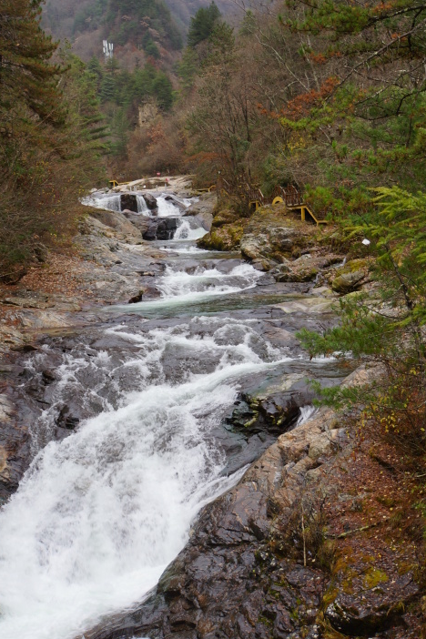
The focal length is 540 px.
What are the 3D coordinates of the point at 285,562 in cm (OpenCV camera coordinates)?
(70, 234, 545)

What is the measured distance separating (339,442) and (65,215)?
1204 centimetres

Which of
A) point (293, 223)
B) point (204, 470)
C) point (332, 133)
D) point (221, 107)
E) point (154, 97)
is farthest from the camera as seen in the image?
point (154, 97)

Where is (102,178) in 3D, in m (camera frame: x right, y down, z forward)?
(-5.47, -6.97, 26.05)

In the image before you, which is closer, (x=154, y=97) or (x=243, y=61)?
(x=243, y=61)

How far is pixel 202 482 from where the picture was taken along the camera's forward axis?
24.6ft

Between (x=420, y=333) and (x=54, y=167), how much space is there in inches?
521

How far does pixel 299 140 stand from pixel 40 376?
1407cm

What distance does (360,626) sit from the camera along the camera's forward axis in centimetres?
447

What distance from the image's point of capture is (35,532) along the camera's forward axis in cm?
720

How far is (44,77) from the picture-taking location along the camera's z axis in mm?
15405

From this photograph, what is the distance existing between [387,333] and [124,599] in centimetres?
422

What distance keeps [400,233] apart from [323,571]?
10.4 ft

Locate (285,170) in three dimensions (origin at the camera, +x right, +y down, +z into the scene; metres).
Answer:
(2.83, -5.84, 20.71)

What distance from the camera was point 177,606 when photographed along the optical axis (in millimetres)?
5741

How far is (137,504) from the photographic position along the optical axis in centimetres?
739

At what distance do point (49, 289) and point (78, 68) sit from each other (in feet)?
89.4

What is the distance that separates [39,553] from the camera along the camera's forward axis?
23.0 ft

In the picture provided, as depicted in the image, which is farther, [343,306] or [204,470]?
[204,470]

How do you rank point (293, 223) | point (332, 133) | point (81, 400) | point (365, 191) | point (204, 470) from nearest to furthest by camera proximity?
point (365, 191) → point (204, 470) → point (81, 400) → point (332, 133) → point (293, 223)

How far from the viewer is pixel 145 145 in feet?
164

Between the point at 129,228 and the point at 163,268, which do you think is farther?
the point at 129,228

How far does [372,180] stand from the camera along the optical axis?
548 centimetres
